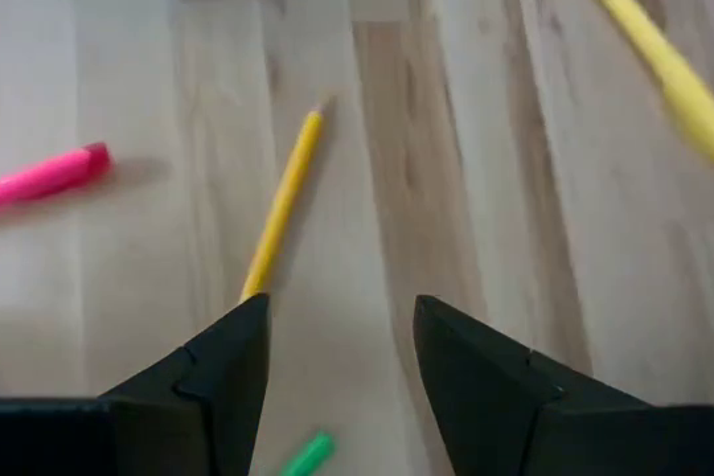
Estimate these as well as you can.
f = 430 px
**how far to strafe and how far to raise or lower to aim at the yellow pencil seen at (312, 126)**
0.4 in left and 1.5 in up

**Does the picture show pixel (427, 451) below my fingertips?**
yes

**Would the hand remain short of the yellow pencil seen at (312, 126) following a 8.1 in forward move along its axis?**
no

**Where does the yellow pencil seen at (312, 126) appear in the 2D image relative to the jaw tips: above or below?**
above

